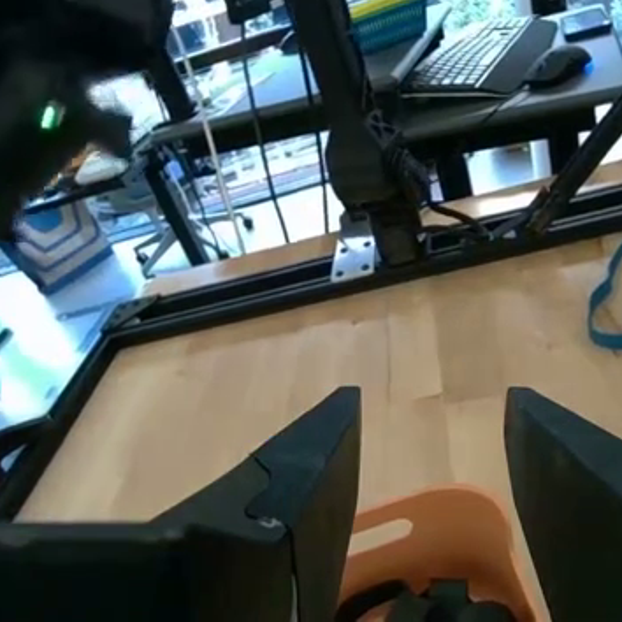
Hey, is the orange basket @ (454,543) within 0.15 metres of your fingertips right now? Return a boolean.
False
